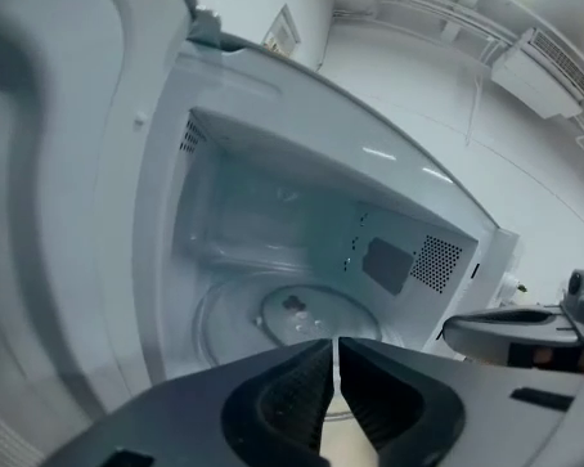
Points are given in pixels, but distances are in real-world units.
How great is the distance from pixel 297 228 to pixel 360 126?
30.8 centimetres

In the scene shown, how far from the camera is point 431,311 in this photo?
0.653 feet

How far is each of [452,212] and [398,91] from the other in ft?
7.001

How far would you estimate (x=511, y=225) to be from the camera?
1261 millimetres

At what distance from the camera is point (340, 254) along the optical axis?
0.408 metres

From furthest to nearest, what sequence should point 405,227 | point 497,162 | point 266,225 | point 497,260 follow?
point 497,162 → point 266,225 → point 405,227 → point 497,260

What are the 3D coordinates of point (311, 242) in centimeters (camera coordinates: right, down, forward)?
(4.1, 1.9, 40.5)

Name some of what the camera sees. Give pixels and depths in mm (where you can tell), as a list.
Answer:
- white box-shaped microwave [302,185]
- white microwave door [34,229]
- perforated vent [435,254]: 213 mm
- round clear glass turntable plate [292,317]
- dark rectangular panel [387,265]: 290 mm

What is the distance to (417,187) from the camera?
10.9cm

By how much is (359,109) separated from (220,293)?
0.263 meters

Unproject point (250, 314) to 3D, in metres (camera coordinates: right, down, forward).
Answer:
(-0.055, 0.101, 0.236)

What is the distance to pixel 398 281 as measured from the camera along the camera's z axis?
263mm

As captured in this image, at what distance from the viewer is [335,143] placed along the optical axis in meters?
0.087

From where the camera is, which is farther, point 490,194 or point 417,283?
point 490,194

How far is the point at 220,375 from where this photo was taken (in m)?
0.072

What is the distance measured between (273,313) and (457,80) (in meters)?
2.582

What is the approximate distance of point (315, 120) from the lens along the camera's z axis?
0.266ft
